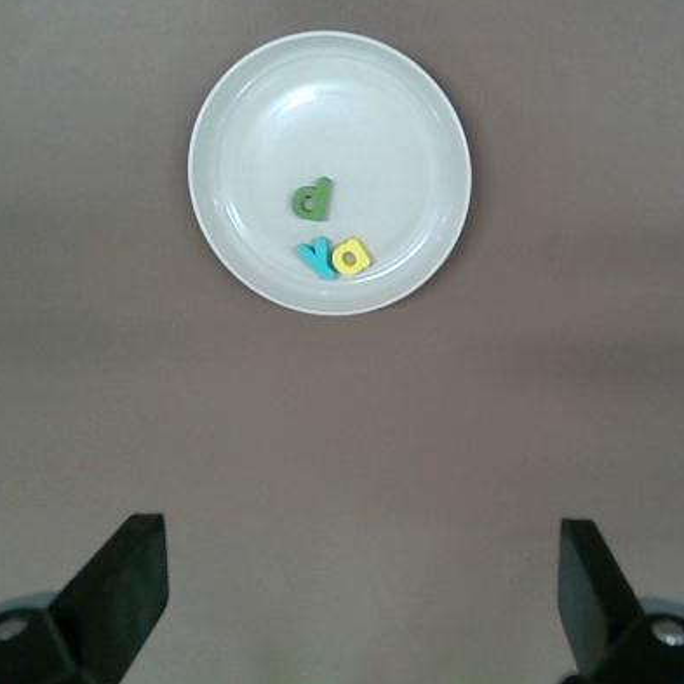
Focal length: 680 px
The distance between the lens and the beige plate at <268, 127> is 0.480 m.
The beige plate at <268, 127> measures 0.198 m across.
